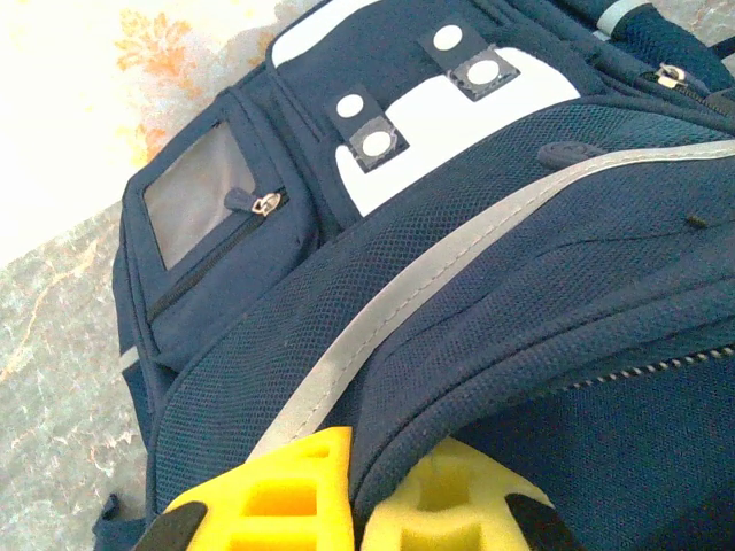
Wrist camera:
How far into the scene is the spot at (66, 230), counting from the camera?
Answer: around 42.9cm
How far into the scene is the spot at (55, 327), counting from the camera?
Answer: around 38.5cm
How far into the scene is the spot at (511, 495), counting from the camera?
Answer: around 6.2cm
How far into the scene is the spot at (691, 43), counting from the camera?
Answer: around 22.7cm
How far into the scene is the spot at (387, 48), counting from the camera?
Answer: around 24.5cm
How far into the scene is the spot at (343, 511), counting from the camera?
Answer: around 6.0cm
